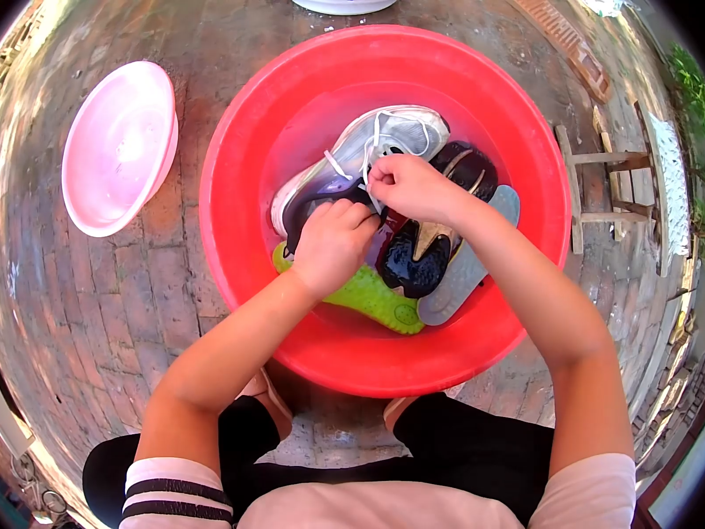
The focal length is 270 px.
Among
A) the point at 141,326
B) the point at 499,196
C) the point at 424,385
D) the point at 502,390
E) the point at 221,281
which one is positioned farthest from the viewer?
the point at 502,390

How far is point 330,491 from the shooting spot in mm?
197

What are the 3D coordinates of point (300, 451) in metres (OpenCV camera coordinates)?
(-0.135, 0.502, 0.590)

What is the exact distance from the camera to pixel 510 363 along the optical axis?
579mm

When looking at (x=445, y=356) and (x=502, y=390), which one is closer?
(x=445, y=356)

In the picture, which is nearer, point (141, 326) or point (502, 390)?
point (141, 326)

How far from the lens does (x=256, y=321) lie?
272 mm

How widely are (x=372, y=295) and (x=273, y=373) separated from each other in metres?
0.300

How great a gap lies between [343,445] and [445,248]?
0.560 metres

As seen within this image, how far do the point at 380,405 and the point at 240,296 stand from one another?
1.405 ft

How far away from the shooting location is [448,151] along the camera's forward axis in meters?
0.398

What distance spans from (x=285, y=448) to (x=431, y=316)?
534 mm

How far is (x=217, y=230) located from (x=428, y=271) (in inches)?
11.53

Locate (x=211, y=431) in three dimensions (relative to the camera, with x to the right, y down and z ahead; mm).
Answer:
(-148, 176, 218)

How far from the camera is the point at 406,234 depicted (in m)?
0.382

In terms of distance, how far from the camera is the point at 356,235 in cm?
29.5

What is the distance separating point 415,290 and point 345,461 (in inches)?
21.97

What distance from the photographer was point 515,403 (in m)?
0.602

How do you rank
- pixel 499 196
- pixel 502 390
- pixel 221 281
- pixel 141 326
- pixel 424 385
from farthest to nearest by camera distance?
pixel 502 390 → pixel 141 326 → pixel 499 196 → pixel 424 385 → pixel 221 281

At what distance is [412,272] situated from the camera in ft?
1.278

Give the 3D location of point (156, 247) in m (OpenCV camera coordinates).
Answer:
(-0.428, -0.042, 0.479)

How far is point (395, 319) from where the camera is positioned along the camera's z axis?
0.435 metres

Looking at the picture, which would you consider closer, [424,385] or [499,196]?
[424,385]
